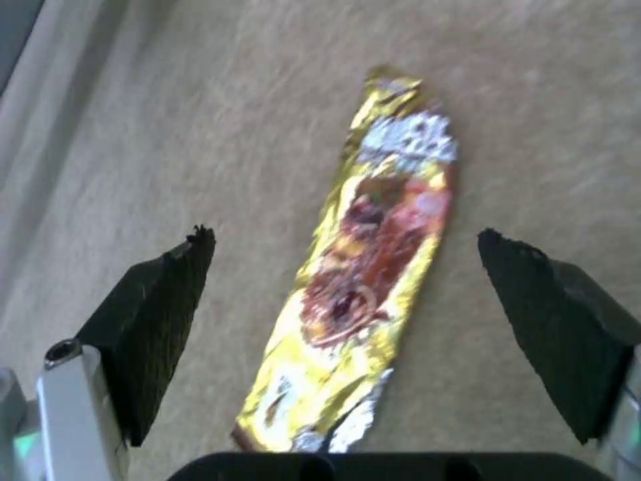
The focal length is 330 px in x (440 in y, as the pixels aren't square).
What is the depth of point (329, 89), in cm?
25.0
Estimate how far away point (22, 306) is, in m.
0.436
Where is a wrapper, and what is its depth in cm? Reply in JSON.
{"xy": [368, 268], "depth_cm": 19.5}
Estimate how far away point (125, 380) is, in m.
0.075
